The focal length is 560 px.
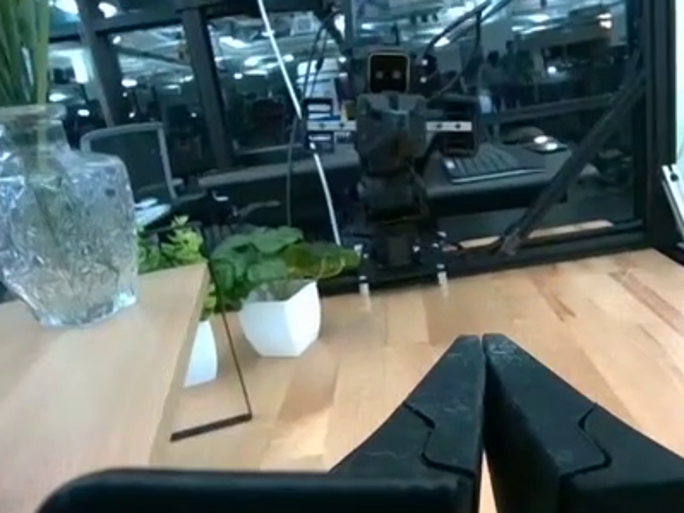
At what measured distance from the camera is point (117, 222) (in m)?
0.358

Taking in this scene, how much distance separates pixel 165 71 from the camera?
128.49 inches

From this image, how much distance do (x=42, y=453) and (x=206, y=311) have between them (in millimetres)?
348

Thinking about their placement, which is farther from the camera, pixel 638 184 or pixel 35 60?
pixel 638 184

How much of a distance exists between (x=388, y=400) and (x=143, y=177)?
2.658 meters

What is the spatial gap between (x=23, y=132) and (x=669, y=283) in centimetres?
62.4

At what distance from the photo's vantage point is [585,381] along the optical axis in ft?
1.457

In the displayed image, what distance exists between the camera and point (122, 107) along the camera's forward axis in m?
3.310

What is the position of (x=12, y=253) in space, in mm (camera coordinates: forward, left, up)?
(337, 183, 2)

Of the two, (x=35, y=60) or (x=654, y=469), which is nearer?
(x=654, y=469)

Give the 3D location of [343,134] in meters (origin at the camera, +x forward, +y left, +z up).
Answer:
(0.590, -0.004, 0.127)

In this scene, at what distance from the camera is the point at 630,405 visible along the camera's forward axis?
40.0cm

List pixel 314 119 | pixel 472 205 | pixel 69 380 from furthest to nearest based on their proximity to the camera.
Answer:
pixel 472 205, pixel 314 119, pixel 69 380

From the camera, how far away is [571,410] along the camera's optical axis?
0.229 ft

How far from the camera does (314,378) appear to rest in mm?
552

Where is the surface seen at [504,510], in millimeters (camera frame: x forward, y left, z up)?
(84, -26, -40)

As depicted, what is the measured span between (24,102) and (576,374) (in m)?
0.441

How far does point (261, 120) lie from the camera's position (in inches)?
47.70

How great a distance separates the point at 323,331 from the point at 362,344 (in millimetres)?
70

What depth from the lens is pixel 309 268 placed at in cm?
61.3

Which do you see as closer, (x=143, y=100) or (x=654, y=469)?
(x=654, y=469)

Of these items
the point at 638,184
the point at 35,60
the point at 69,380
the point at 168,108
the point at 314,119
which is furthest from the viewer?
the point at 168,108

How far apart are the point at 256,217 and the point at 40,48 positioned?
0.860 metres
